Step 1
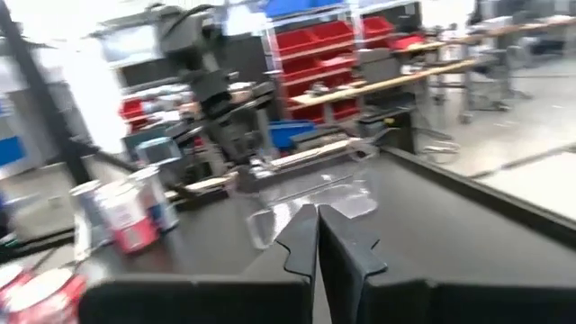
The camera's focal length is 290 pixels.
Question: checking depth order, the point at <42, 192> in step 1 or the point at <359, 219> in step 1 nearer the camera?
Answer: the point at <359, 219> in step 1

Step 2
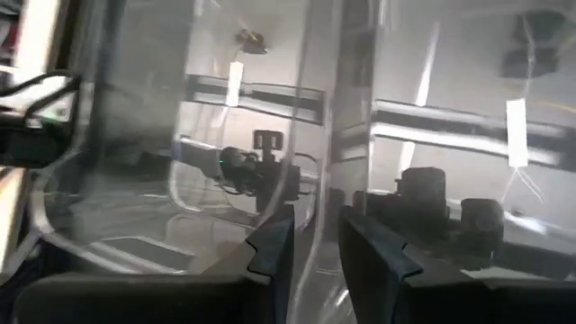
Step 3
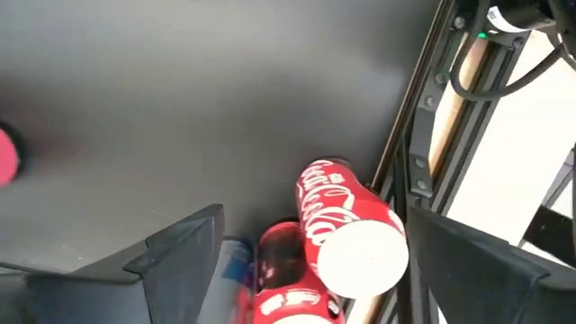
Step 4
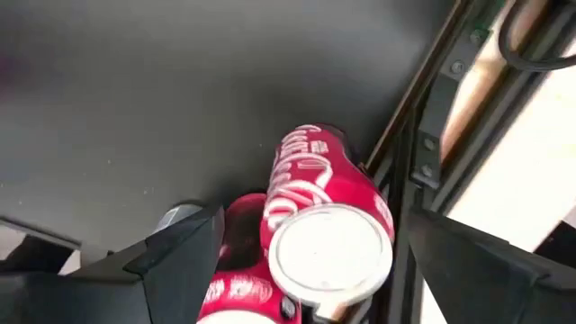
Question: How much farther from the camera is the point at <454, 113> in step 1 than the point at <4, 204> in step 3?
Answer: 2822 millimeters

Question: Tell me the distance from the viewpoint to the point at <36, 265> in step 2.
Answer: 327 millimeters

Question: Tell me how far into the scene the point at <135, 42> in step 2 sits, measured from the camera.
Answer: 307 millimeters

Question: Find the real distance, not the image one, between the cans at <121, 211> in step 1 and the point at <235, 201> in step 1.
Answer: 247 millimeters

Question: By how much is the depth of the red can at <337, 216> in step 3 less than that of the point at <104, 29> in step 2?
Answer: 144 millimeters

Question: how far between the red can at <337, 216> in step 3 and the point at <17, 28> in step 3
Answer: 298 millimeters

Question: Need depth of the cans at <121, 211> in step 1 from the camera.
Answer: 540 millimeters

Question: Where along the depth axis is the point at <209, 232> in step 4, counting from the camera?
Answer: 89 millimeters

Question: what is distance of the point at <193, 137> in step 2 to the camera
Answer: 269 millimeters

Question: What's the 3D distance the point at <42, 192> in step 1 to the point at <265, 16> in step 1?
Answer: 3731 millimeters

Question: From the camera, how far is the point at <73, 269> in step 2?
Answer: 327 millimeters

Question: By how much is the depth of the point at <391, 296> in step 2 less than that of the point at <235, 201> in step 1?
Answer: 643 millimeters

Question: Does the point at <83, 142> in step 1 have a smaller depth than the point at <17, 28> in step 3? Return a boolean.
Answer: false

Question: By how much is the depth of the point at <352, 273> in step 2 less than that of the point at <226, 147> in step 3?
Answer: 184 millimeters

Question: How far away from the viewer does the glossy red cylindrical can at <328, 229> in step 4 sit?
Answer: 129 millimeters

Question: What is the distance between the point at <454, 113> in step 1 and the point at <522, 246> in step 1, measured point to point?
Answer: 3195 millimeters

